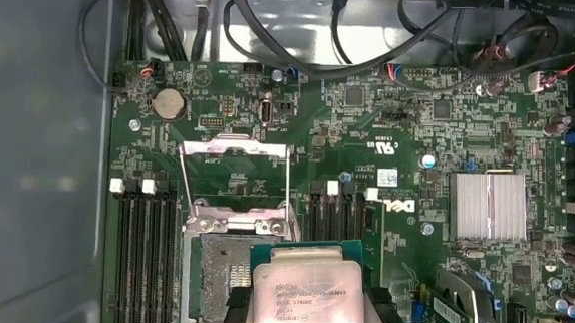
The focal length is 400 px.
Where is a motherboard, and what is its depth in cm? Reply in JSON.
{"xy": [445, 181], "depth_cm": 26.0}
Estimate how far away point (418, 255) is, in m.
0.26
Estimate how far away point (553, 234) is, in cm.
25.6
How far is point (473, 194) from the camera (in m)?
0.25
